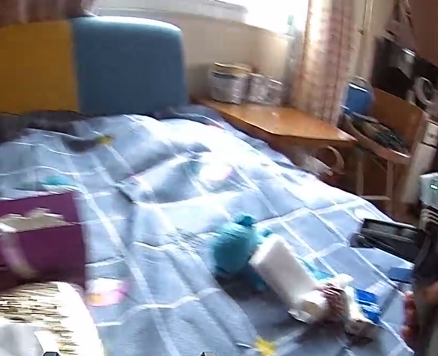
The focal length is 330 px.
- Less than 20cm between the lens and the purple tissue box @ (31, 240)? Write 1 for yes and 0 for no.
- 0
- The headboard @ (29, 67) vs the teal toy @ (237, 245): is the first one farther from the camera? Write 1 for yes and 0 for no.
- 1
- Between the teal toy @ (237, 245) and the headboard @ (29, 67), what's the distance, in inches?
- The distance is about 31.9in.
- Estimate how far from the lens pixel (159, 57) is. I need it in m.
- Roughly 1.063m from the viewpoint.
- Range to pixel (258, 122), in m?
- 1.220m or so.
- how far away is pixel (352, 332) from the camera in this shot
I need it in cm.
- That's 38.7cm.
